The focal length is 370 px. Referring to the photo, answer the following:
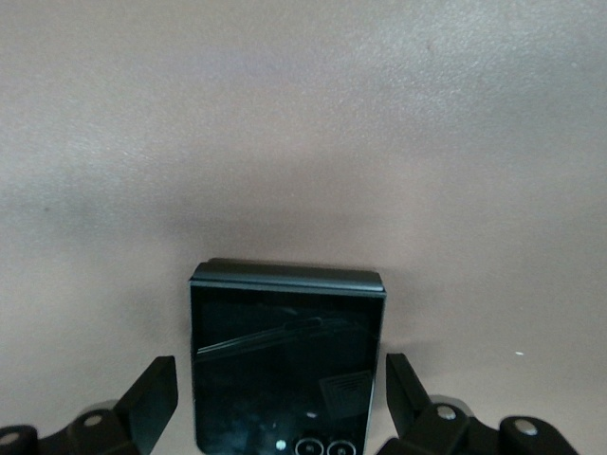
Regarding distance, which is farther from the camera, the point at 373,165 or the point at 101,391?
the point at 101,391

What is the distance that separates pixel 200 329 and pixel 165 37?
10.5 cm

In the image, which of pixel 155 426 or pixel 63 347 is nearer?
pixel 155 426

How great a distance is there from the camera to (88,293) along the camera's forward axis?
0.151 metres

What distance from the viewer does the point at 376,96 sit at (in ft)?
0.428

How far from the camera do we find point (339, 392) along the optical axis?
143 millimetres

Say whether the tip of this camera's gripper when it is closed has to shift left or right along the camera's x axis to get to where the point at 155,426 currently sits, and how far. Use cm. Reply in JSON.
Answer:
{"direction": "left", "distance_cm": 4.2}

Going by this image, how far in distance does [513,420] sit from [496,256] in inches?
2.51

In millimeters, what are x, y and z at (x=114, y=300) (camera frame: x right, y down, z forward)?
(-80, 30, 152)

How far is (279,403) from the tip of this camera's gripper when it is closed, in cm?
2.1

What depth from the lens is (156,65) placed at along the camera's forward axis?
12.9 centimetres

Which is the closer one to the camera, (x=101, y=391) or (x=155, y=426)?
(x=155, y=426)

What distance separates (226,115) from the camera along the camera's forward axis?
133mm

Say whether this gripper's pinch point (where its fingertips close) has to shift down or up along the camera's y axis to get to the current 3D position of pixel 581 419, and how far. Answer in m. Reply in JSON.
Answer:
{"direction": "down", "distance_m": 0.025}

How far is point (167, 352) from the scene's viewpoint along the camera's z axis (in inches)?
6.20

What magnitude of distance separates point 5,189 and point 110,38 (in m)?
0.072

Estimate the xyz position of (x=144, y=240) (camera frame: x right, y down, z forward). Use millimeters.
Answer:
(-64, 4, 145)

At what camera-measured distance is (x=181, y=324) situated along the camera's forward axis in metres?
0.154

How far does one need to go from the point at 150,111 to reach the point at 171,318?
3.26 inches

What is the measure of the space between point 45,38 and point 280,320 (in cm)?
13.0

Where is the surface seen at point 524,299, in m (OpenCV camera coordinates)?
(0.089, 0.029, 0.148)

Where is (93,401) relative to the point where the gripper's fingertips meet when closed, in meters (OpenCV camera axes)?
(-0.085, 0.018, 0.000)

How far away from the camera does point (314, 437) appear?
14.9cm

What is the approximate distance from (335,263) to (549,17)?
113 mm

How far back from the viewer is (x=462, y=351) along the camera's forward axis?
0.154 metres
